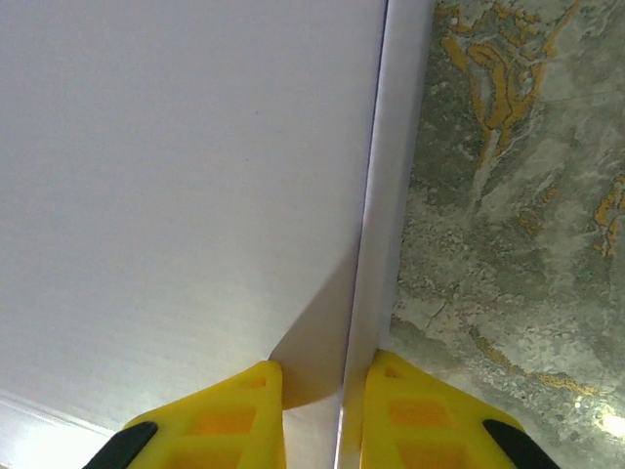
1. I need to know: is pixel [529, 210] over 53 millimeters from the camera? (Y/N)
Y.
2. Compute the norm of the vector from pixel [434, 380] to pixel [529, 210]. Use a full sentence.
The real-world distance between pixel [434, 380] and pixel [529, 210] is approximately 55 millimeters.
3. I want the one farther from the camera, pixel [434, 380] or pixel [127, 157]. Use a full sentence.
Comparing how far pixel [434, 380] and pixel [127, 157] are from the camera, the farther is pixel [127, 157].
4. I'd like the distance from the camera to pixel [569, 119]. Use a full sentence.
Looking through the camera, pixel [569, 119] is about 94 millimeters away.
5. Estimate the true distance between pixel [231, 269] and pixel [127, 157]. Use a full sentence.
The straight-line distance between pixel [231, 269] and pixel [127, 157] is 41 millimeters.
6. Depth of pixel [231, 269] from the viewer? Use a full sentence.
The distance between the lens and pixel [231, 269] is 98 millimeters.
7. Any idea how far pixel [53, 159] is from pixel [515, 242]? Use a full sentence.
In the real scene, pixel [53, 159] and pixel [515, 242] are separated by 132 millimeters, point to point.
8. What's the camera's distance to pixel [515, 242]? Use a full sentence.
Pixel [515, 242] lies at roughly 105 millimeters from the camera.
